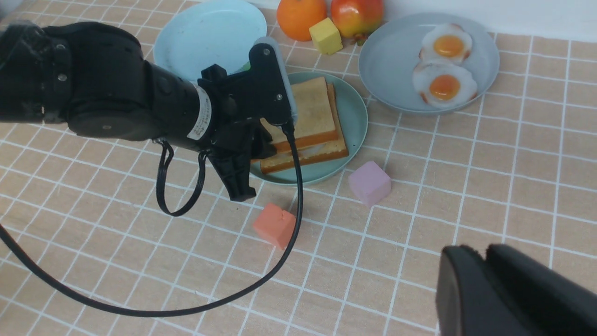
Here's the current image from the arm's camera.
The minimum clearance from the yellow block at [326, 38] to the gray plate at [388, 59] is 1.4 in.
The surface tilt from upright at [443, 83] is 85°.
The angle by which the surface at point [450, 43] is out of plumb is 85°.
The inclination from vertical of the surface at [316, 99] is 86°.
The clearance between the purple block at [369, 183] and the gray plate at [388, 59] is 4.0 in.
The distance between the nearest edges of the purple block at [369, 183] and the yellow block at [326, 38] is 8.9 in.
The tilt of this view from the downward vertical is 34°.
